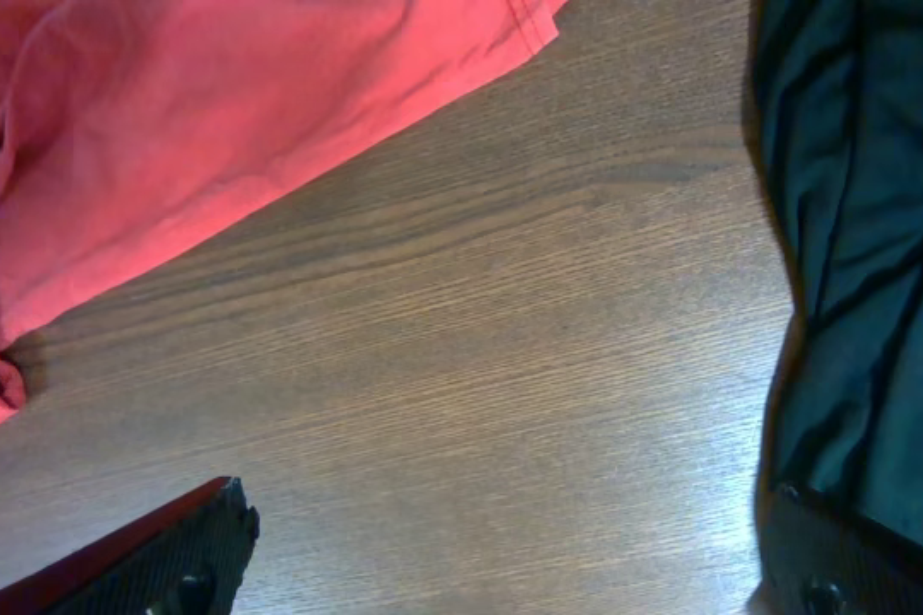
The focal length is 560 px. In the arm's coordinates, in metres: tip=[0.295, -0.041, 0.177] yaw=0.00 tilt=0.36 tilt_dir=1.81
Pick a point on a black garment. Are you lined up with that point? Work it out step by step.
Black garment: pixel (908, 84)
Going straight down, the gripper lands at: (540, 345)
Gap right in the image ≈ 0.156 m
Gap up in the image ≈ 0.118 m
Image right, in the arm's axes = (cos(yaw), sin(yaw)) = (cos(0.00), sin(0.00)) = (1.000, 0.000)
Image up, in the arm's axes = (-sin(yaw), cos(yaw)) = (0.000, 1.000)
Move = gap right × image right + gap up × image up = 0.156 × (1.000, 0.000) + 0.118 × (0.000, 1.000) = (0.156, 0.118) m
New position = tip + move = (0.295, -0.041) + (0.156, 0.118) = (0.451, 0.077) m
Distance to move = √(0.156² + 0.118²) = 0.196 m
Lined up (within 0.02 m)? 0.196 ≥ 0.02, so no
